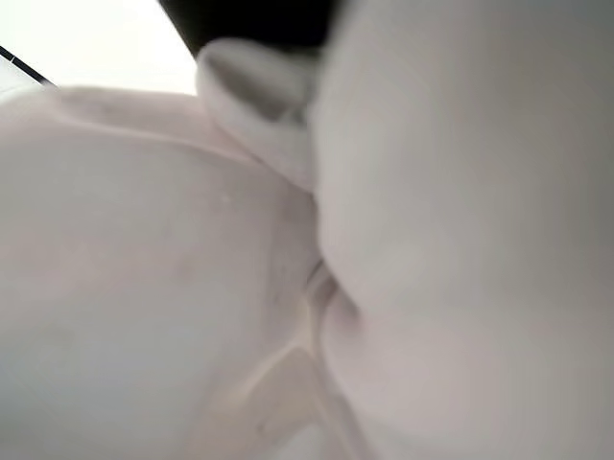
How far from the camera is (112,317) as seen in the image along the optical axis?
0.089m

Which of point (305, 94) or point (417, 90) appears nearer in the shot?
point (417, 90)

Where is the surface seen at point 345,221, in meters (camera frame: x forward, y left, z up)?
(0.069, -0.007, 0.006)

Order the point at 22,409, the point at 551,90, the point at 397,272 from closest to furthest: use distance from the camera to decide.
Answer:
the point at 551,90 → the point at 397,272 → the point at 22,409

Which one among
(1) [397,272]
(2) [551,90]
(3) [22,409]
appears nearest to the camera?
(2) [551,90]

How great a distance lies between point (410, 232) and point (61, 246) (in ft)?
0.332

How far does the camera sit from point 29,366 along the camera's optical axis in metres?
0.086

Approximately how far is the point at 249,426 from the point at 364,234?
73mm

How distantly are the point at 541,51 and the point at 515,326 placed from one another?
4.0 centimetres

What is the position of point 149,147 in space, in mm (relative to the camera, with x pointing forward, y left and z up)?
(93, 52, 31)

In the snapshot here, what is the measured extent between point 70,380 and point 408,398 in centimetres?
9.5

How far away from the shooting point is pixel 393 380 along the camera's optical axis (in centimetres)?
6.9

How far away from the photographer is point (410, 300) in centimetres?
6.1

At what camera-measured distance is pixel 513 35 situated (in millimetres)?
41

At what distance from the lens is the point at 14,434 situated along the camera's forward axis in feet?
0.274

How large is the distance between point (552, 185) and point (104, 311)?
0.111 m

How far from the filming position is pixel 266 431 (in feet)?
0.308

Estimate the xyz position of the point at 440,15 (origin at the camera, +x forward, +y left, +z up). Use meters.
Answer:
(0.046, -0.019, 0.036)

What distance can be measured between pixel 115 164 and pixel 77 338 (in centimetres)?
5.4

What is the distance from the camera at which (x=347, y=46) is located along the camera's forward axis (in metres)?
0.061

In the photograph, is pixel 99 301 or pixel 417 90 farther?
pixel 99 301

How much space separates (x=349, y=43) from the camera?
6.0 cm

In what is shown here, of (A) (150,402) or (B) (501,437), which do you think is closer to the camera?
(B) (501,437)
